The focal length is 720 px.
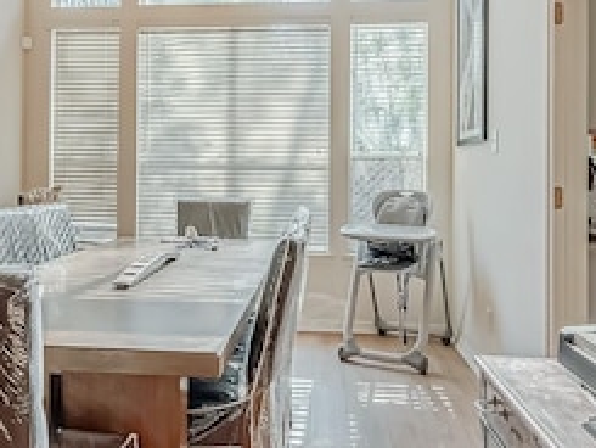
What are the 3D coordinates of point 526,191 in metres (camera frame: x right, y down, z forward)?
(1.00, -0.16, 3.49)

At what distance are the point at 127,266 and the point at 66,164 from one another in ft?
9.79

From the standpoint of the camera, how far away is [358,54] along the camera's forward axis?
566cm

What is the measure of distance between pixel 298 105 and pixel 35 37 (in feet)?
7.25

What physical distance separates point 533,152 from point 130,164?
3.34 m

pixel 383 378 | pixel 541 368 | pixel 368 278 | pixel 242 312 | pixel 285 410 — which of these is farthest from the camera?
pixel 368 278

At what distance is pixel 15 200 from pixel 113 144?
0.90 m

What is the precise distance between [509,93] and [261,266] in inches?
61.3

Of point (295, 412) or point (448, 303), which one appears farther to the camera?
point (448, 303)

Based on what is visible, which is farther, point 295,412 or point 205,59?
point 205,59

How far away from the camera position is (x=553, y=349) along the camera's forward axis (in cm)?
306

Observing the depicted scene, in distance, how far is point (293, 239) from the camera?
7.61 ft

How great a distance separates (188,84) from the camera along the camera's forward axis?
223 inches

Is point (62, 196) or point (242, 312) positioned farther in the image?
point (62, 196)

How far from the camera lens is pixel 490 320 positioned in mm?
4346

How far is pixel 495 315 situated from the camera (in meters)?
4.22

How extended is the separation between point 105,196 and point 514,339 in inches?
132

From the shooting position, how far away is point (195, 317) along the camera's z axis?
212 centimetres

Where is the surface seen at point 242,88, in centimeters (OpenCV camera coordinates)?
(-46, -107, 568)

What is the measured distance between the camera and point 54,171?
5.73m

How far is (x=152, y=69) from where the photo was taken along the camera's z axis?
18.5ft

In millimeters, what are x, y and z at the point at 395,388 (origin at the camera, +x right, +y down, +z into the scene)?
(509, 912, 4269)

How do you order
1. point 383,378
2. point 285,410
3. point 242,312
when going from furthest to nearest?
1. point 383,378
2. point 285,410
3. point 242,312
